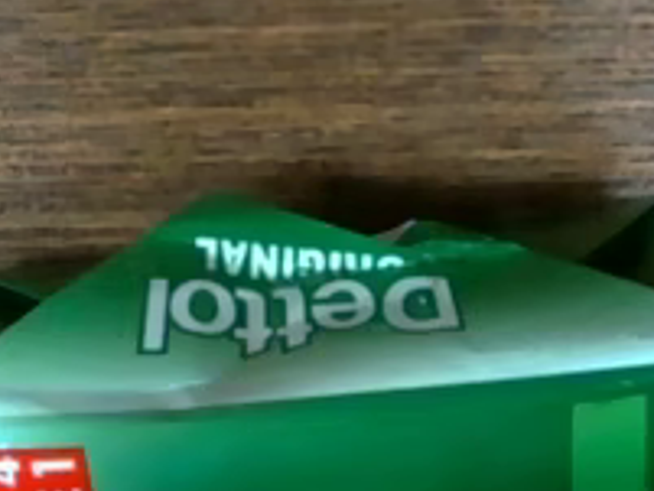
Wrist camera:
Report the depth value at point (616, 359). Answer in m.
0.064 metres

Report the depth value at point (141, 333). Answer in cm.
6.9 centimetres

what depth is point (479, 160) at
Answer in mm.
85 millimetres

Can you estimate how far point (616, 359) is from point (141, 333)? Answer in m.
0.030 metres

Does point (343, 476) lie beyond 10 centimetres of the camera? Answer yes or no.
no

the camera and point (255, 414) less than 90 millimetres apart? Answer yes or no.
yes

